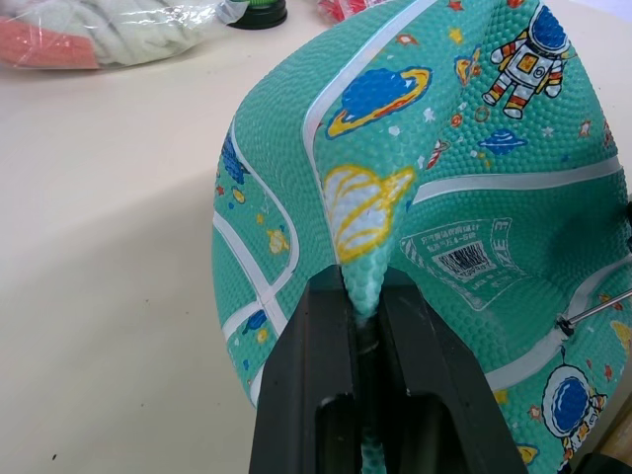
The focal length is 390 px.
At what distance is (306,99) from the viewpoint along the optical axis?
100 mm

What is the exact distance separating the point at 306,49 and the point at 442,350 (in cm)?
9.6

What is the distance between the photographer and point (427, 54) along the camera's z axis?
3.64 inches

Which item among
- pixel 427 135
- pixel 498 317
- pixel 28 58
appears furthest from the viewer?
pixel 28 58

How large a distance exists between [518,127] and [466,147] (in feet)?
0.060

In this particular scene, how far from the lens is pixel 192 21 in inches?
14.34

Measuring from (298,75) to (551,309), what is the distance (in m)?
0.112

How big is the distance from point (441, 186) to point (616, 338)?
0.258 feet

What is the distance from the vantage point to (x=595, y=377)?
12.1 centimetres

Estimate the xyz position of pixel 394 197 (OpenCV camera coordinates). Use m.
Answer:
(0.015, -0.008, 0.076)

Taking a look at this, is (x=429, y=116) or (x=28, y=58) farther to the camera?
(x=28, y=58)

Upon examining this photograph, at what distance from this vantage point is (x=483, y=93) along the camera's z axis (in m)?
0.132

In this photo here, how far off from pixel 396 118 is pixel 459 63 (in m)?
0.029

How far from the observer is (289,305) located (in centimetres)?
11.9

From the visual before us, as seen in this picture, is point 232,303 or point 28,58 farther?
point 28,58

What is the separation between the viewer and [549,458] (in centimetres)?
10.3

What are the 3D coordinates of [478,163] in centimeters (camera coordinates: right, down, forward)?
(5.9, -2.7, 14.1)

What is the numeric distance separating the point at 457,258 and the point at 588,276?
2.02 inches

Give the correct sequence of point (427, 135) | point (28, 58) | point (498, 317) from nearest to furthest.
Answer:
point (427, 135) < point (498, 317) < point (28, 58)

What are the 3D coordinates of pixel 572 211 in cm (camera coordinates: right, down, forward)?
(9.8, -1.0, 14.9)

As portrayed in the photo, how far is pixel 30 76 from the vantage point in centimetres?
36.0

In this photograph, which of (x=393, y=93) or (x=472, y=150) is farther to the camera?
(x=472, y=150)

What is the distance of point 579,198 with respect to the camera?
0.482ft
